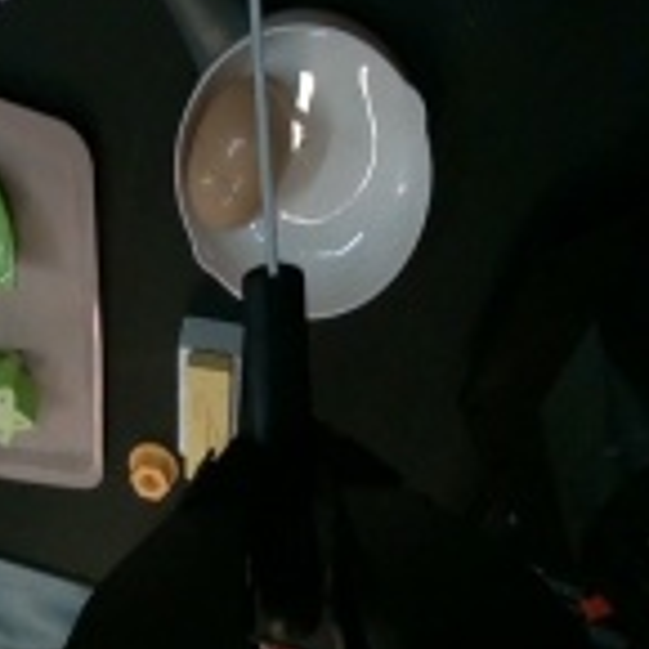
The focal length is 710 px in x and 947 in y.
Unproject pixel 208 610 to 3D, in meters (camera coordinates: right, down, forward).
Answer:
(-0.014, 0.026, 0.082)

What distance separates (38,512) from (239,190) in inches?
11.58

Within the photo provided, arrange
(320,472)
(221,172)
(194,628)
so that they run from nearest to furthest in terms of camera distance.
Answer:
(194,628)
(320,472)
(221,172)

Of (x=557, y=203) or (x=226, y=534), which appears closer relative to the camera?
(x=226, y=534)

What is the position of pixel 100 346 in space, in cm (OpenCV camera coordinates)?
(-13.2, 1.0, 40.3)

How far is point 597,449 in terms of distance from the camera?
1.118 ft

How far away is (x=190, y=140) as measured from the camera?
1.024 feet

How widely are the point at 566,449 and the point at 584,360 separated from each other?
35mm

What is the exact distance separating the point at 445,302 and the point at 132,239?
0.557 ft

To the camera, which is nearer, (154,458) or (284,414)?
(284,414)

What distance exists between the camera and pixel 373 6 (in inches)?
12.20

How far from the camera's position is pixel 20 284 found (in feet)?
1.277

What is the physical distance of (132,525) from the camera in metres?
0.500

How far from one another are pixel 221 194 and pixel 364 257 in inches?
3.07

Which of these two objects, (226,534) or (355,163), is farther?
(355,163)

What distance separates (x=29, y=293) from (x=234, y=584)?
0.345 metres

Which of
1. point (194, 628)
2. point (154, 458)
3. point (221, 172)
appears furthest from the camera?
point (154, 458)

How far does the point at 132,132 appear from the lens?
34.2cm

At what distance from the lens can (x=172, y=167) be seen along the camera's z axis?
0.351 meters

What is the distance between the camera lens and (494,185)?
0.350 metres

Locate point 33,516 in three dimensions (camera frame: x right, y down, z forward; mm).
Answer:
(-218, 108, 501)

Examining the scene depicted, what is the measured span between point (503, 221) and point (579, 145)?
4.3cm

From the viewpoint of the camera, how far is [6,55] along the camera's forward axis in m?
0.323
